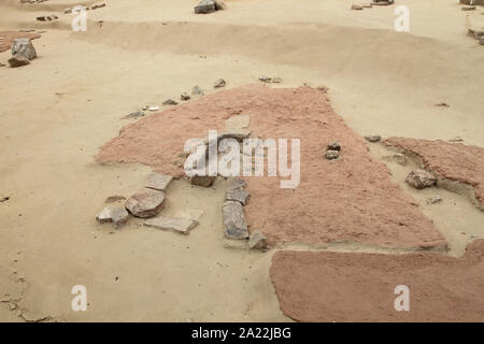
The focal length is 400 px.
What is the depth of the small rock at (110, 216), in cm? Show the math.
Edge pixels: (96, 215), (129, 215)
Real size ≈ 31.2 cm
Apparent size = 129 - 96 = 33 px
Depth = focal length · real size / apparent size = 400 · 31.2 / 33 = 378.2 cm
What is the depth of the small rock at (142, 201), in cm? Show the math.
Edge pixels: (124, 203), (164, 203)
Real size ≈ 38.4 cm
Apparent size = 164 - 124 = 40 px
Depth = focal length · real size / apparent size = 400 · 38.4 / 40 = 384.0 cm
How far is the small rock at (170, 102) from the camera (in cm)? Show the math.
Edge pixels: (162, 102), (178, 102)
Real size ≈ 26.0 cm
Apparent size = 178 - 162 = 16 px
Depth = focal length · real size / apparent size = 400 · 26.0 / 16 = 650.0 cm
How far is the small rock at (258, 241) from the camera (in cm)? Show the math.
Edge pixels: (257, 230), (257, 249)
Real size ≈ 16.0 cm
Apparent size = 249 - 230 = 19 px
Depth = focal length · real size / apparent size = 400 · 16.0 / 19 = 336.8 cm
